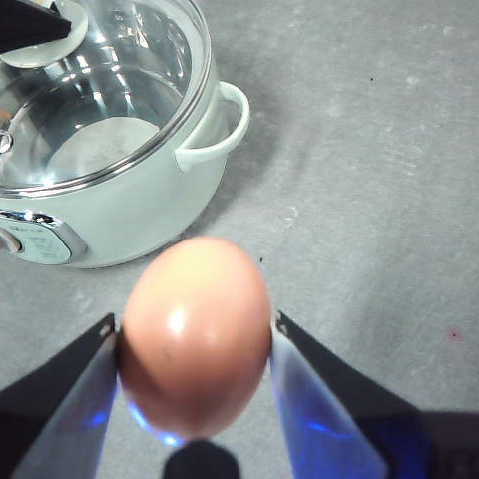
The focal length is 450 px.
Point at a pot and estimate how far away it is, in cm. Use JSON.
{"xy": [107, 216], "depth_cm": 32.5}
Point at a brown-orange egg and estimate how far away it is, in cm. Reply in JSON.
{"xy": [194, 334], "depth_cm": 10.6}
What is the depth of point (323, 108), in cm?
46.9
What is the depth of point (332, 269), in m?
0.386
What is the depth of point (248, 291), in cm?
11.7
